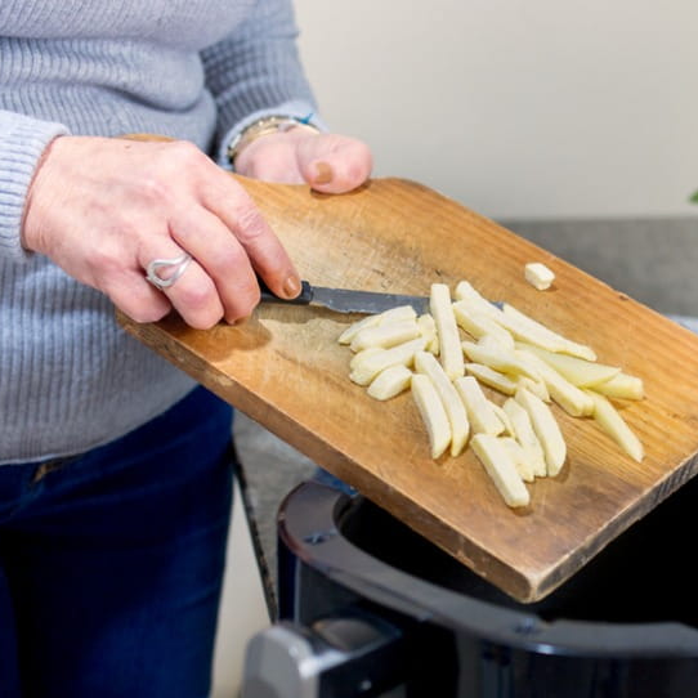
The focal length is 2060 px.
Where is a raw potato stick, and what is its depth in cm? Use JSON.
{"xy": [520, 323], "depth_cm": 108.1}
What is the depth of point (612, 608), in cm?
103.1
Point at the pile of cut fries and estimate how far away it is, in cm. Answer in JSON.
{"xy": [483, 368], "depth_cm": 104.2}
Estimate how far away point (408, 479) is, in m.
0.965
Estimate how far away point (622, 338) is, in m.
1.116
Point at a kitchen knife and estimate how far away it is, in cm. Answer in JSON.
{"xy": [347, 299], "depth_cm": 109.1}
